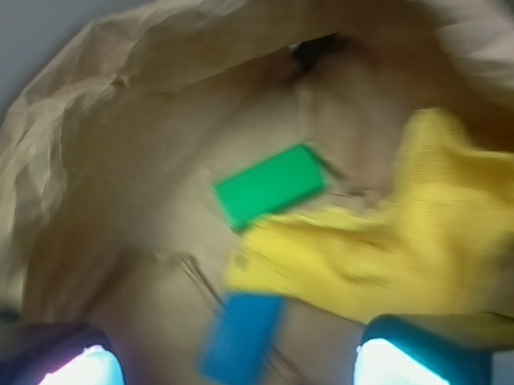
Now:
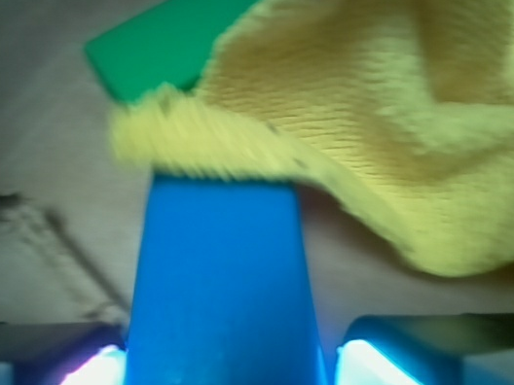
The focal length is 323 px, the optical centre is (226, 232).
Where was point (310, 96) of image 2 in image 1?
[307, 240]
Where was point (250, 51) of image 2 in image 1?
[285, 224]
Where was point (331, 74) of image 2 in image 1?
[315, 237]
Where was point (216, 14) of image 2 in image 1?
[277, 182]
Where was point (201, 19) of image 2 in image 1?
[270, 184]
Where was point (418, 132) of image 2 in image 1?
[345, 265]
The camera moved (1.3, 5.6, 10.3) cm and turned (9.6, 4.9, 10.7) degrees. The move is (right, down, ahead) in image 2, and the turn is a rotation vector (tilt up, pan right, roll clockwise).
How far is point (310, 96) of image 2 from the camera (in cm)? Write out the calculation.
Match in image 1: (307, 240)
Lens distortion: small
Without the rotation = (307, 240) rotated by (-9.6, -4.9, -10.7) degrees = (284, 281)
Shift in y = 281 - 96 = 185 px
Pixels from centre = 281 - 232 = 49 px
Depth = (focal length · move down - pixels from centre · move ahead) / shift = (323 · 5.6 - 49 · 10.3) / 185 = (1808.8 - 504.7) / 185 = 1304.1 / 185 = 7.0 cm
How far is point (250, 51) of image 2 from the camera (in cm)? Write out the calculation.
Match in image 1: (285, 224)
Lens distortion: small
Without the rotation = (285, 224) rotated by (-9.6, -4.9, -10.7) degrees = (260, 270)
Shift in y = 270 - 51 = 219 px
Pixels from centre = 270 - 232 = 38 px
Depth = (focal length · move down - pixels from centre · move ahead) / shift = (323 · 5.6 - 38 · 10.3) / 219 = (1808.8 - 391.4) / 219 = 1417.4 / 219 = 6.5 cm
